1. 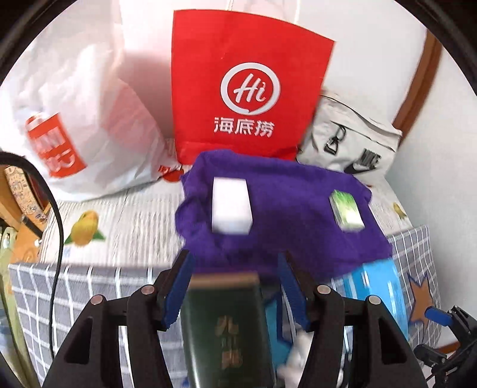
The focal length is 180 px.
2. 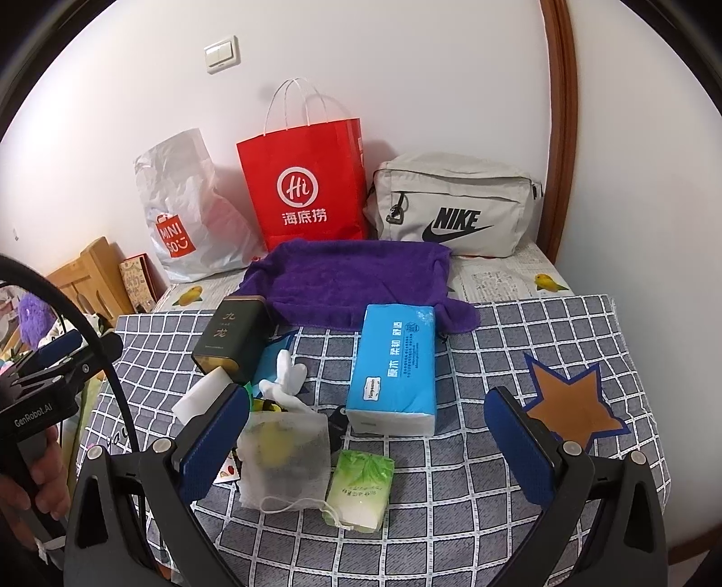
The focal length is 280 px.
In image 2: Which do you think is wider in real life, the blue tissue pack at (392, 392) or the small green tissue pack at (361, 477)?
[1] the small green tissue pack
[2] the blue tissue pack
2
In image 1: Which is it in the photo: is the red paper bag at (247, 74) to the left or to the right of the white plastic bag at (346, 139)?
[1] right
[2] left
2
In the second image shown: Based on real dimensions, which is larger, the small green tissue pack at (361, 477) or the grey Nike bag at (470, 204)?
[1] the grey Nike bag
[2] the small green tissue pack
1
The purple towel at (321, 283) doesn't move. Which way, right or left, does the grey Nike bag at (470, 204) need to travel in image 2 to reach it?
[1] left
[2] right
1
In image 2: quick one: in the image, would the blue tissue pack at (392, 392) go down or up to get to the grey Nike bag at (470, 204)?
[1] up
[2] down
1
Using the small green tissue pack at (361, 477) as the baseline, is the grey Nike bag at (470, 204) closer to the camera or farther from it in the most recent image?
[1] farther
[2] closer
1
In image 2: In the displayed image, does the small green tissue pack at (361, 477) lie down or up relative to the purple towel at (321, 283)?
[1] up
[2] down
2
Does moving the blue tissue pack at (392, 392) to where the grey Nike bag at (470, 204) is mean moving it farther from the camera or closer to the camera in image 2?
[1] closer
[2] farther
2
